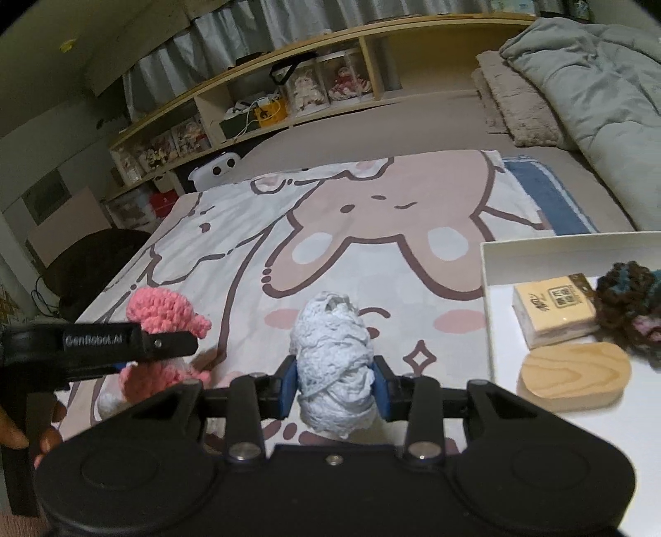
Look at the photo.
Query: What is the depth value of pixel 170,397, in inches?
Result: roughly 2.9 in
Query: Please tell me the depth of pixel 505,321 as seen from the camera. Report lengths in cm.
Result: roughly 23.4 cm
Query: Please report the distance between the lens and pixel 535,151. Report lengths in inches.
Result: roughly 19.8 in
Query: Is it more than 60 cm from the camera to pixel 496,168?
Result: no
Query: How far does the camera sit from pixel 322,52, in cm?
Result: roughly 89.1 cm
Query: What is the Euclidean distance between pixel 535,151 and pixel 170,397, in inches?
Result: roughly 27.8 in
